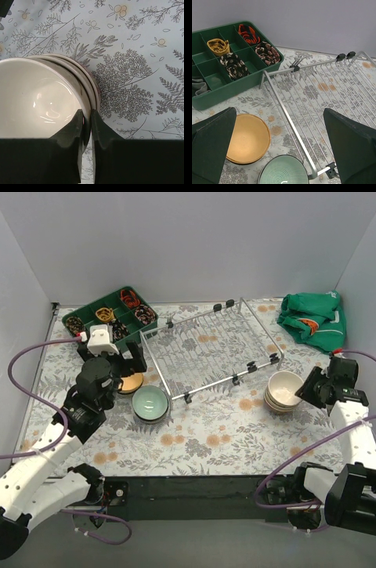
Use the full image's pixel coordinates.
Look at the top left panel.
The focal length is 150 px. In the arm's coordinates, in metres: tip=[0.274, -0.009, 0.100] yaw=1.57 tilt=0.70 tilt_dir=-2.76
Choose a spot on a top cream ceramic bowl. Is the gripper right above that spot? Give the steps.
Top cream ceramic bowl: at (24, 95)
Spot straight below the gripper: (106, 93)
Gap right in the picture ~ -0.084 m
Gap up in the picture ~ 0.009 m
Picture right, in the arm's axes = (cos(yaw), sin(yaw)) = (cos(1.57), sin(1.57)) = (0.001, 1.000)
Picture up, in the arm's axes = (-sin(yaw), cos(yaw)) = (-1.000, 0.001)
Move = gap right * picture right + gap up * picture up = -0.084 * (0.001, 1.000) + 0.009 * (-1.000, 0.001) = (-0.009, -0.084) m
Goal = tip + move = (0.274, -0.009) + (-0.009, -0.084) = (0.265, -0.093) m
Distance to move = sqrt((-0.009)**2 + (-0.084)**2) = 0.084 m
Lined up (within 0.02 m)? 0.084 >= 0.02, so no
